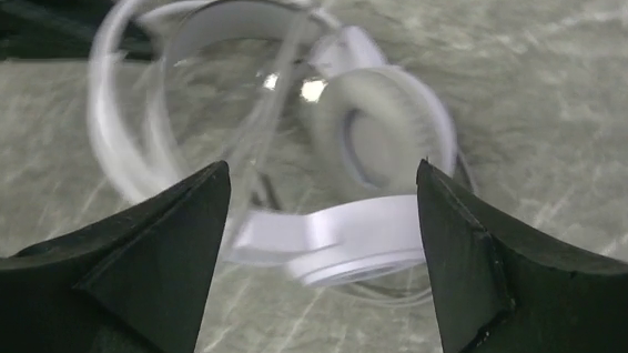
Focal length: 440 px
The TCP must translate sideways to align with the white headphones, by 2.5 cm to the right.
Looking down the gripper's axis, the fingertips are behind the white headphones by 8.7 cm.
